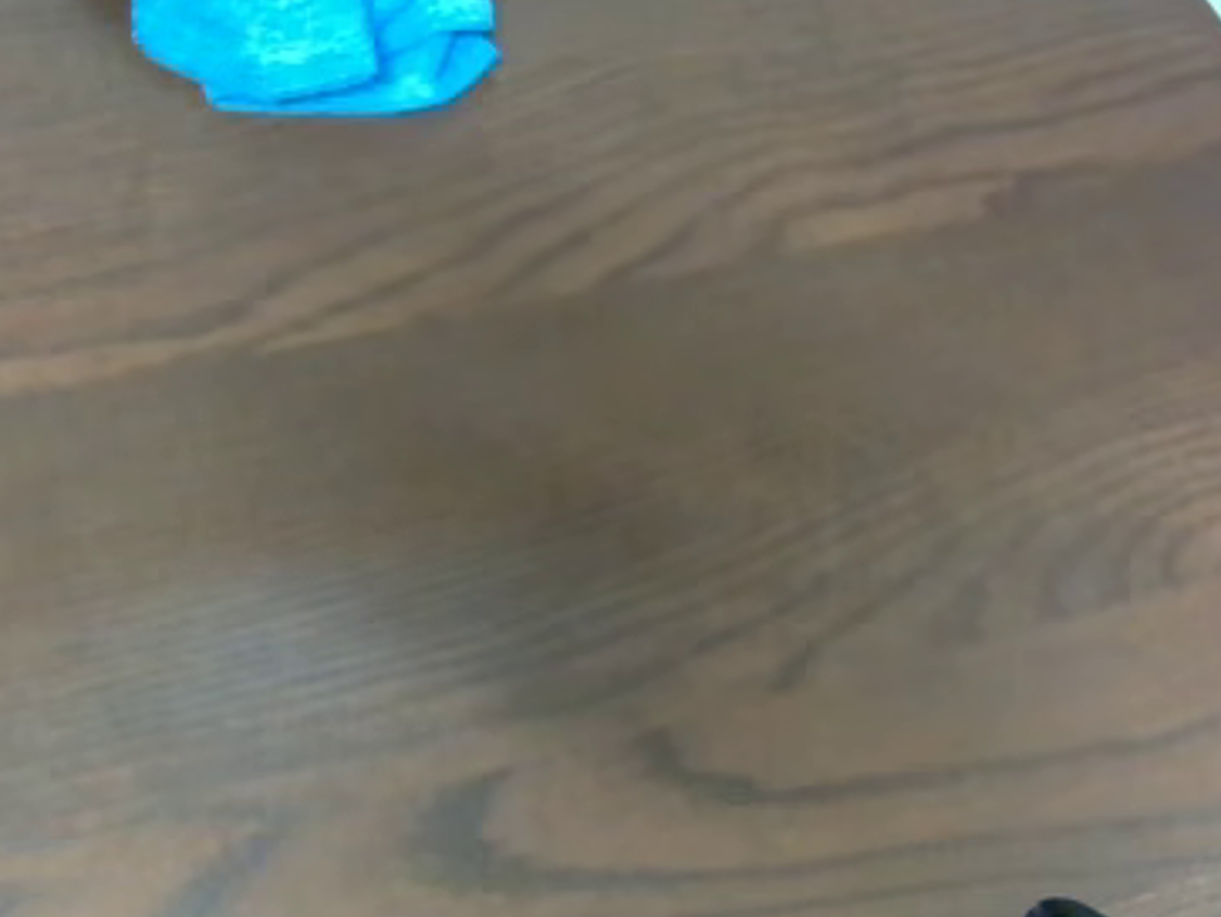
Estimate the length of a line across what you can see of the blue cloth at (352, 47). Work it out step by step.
True size ≈ 15.3 cm
Endpoints: (139, 47), (494, 47)
Size in the image = 494 - 139 = 355 px
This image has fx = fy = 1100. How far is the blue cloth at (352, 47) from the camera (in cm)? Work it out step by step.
Distance = focal length * true size / size in the image = 1100 * 15.3 / 355 = 47.4 cm
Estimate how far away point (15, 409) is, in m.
0.406
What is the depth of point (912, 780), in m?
0.373
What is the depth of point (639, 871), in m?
0.355
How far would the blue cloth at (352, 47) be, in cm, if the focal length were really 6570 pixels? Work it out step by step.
Distance = focal length * true size / size in the image = 6570 * 15.3 / 355 = 283.2 cm
